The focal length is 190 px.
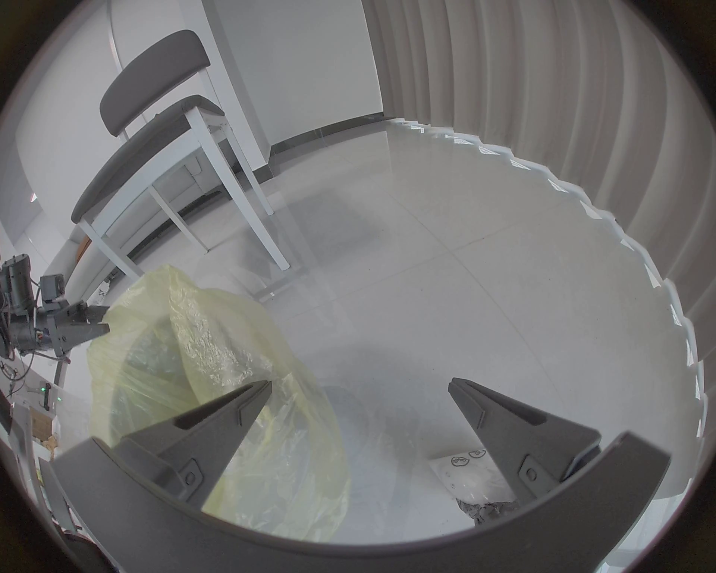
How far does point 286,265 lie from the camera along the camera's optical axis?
503 mm

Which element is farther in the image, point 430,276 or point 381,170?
point 381,170

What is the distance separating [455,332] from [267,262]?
0.527 metres

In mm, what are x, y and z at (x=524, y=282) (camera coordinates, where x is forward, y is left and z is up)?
(332, -355, 9)

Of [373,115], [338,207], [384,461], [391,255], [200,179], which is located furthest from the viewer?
[373,115]

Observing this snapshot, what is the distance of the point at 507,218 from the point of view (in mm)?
450

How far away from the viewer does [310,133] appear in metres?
1.425

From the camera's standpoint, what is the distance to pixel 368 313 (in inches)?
14.81

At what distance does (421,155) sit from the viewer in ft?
2.653

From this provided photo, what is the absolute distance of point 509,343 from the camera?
275mm

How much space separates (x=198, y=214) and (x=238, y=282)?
106.2cm

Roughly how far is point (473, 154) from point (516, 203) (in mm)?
471

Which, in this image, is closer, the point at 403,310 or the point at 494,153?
the point at 403,310

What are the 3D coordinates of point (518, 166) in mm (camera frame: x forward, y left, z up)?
(629, -733, 547)

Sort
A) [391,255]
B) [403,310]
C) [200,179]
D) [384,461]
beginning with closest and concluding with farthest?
[384,461] < [403,310] < [391,255] < [200,179]

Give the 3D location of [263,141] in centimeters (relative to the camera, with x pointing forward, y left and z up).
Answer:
(112.8, 69.4, 106.8)

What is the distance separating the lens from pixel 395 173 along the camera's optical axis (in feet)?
2.360

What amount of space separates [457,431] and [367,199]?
66.6cm

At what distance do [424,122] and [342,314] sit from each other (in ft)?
5.075

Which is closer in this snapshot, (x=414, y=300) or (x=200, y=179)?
(x=414, y=300)

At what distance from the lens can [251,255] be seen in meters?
0.594

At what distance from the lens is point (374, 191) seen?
65.8 cm

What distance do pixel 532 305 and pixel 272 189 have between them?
116.4cm
